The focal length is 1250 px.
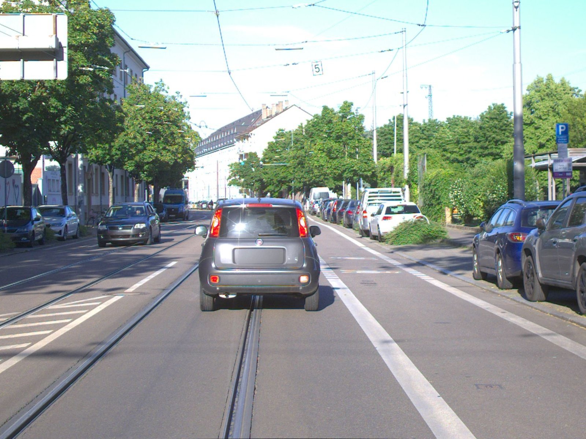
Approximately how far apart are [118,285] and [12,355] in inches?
378

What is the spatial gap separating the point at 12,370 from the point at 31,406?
1.93m

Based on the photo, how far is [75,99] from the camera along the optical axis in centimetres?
4929

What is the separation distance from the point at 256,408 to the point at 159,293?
11130 millimetres

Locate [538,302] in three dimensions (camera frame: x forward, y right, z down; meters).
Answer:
(18.30, 3.57, 1.20)

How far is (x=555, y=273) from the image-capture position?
1763cm

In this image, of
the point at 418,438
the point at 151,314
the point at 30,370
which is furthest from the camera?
the point at 151,314

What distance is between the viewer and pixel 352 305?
1802 centimetres

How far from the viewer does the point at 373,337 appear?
13907 mm

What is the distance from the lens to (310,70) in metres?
37.6

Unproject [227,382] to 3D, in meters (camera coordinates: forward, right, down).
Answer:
(10.47, -0.55, 1.35)

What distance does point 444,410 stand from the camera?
913cm

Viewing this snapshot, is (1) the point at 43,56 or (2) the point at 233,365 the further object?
(1) the point at 43,56

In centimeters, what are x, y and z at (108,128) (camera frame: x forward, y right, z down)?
(5972, -878, -430)

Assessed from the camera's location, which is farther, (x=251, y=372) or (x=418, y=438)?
(x=251, y=372)

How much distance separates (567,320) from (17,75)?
26.2 m

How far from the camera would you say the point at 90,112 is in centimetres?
5020

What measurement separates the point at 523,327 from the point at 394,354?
3142mm

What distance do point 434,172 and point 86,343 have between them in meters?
48.5

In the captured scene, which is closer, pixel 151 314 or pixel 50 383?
pixel 50 383

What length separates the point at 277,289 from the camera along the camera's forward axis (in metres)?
15.8

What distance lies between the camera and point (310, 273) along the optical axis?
16.0 meters

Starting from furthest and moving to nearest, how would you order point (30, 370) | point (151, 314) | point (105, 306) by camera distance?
point (105, 306), point (151, 314), point (30, 370)
